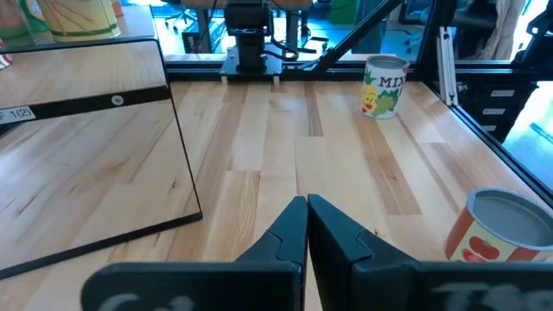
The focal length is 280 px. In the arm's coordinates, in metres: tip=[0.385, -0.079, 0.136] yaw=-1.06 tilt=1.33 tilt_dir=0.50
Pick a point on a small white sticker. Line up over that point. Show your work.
Small white sticker: at (20, 113)
Where the gripper would land: below the image
Offset right in the image ≈ -0.176 m
Offset up in the image ≈ 0.085 m
Image right, in the arm's axes = (cos(yaw), sin(yaw)) = (cos(-1.06), sin(-1.06)) = (0.489, -0.872)
Image up, in the arm's axes = (-sin(yaw), cos(yaw)) = (0.872, 0.489)
Move = offset right × image right + offset up × image up = -0.176 × (0.489, -0.872) + 0.085 × (0.872, 0.489) = (-0.012, 0.195) m
Target = tip + move = (0.385, -0.079) + (-0.012, 0.195) = (0.373, 0.116) m
Distance to move = √((-0.012)² + 0.195²) = 0.195 m
Lined up already (within 0.02 m)? 0.195 ≥ 0.02, so no
